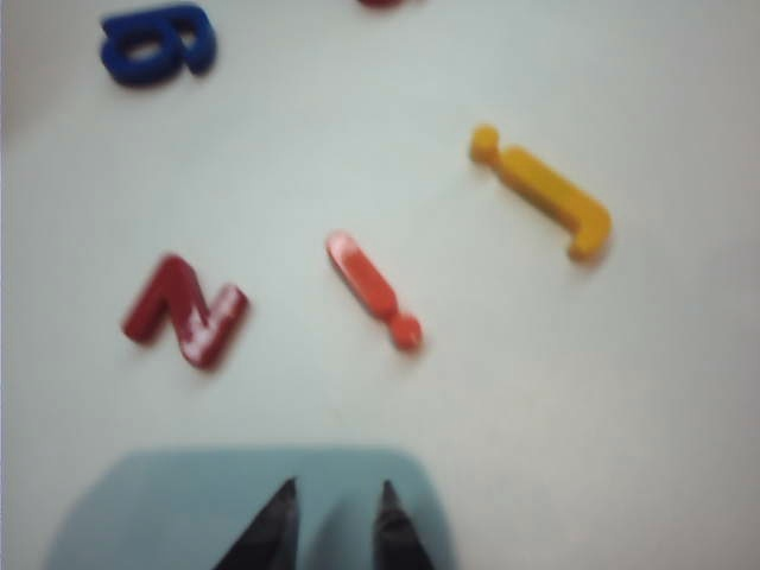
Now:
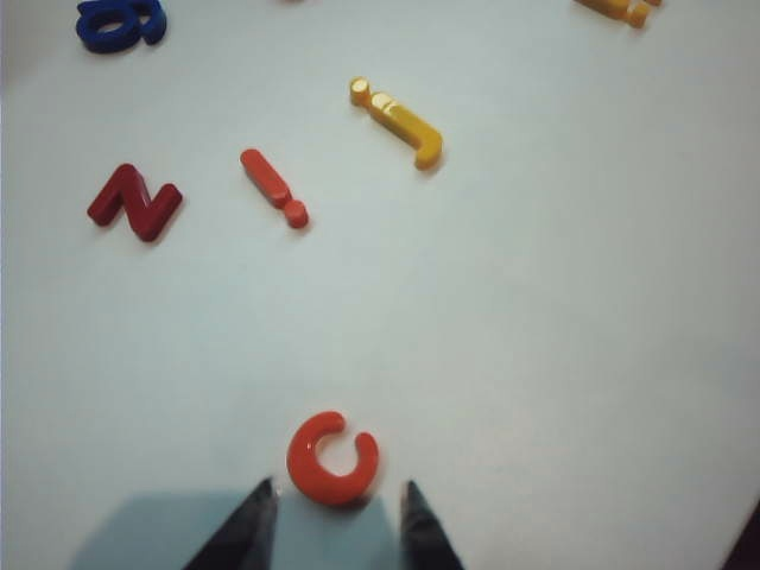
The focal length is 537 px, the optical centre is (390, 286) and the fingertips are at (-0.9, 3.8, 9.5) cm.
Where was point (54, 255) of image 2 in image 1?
[76, 387]
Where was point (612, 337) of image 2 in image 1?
out of view
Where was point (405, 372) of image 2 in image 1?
out of view
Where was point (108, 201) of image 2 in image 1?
[148, 309]
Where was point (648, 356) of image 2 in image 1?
out of view
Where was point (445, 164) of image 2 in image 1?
[613, 253]
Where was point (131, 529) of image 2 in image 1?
out of view
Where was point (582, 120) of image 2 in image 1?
out of view
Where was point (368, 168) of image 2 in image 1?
[501, 257]
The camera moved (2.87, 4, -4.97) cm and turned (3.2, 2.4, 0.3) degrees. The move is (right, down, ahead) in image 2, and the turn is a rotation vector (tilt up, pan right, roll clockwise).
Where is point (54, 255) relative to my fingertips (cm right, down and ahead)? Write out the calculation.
Same point in image 1: (76, 387)
Lens distortion: small
Corrected for the turn = (76, 387) rotated by (-3.2, -2.4, -0.3) degrees = (41, 423)
Shift in y = 423 - 255 = 168 px
Pixels from centre = 423 - 286 = 137 px
Depth = (focal length * move down - pixels from centre * move ahead) / shift = (537 * 4 - 137 * (-4.97)) / 168 = (2148 - (-680.89)) / 168 = 2828.89 / 168 = 16.8 cm
Right of the camera = (x - centre x) * depth / focal length = (54 - 390) * 16.8 / 537 = -10.5 cm
Down from the camera = (y - centre y) * depth / focal length = (255 - 286) * 16.8 / 537 = -1.0 cm
Offset = (right, down, depth) - fingertips = (-10.5, -1.0, 16.8) - (-0.9, 3.8, 9.5) = (-9.6, -4.8, 7.3) cm
Would closing now pinch that exact spot? no
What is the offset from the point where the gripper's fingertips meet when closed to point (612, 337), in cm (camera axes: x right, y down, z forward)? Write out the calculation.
Same point in image 1: out of view, so can't triangulate
Depth by eye ≈ 15.7 cm
Right of the camera = (x - centre x) * depth / focal length = (612 - 390) * 15.7 / 537 = 6.5 cm
Down from the camera = (y - centre y) * depth / focal length = (337 - 286) * 15.7 / 537 = 1.5 cm
Offset = (right, down, depth) - fingertips = (6.5, 1.5, 15.7) - (-0.9, 3.8, 9.5) = (7.4, -2.3, 6.2) cm
Would closing now pinch that exact spot? no
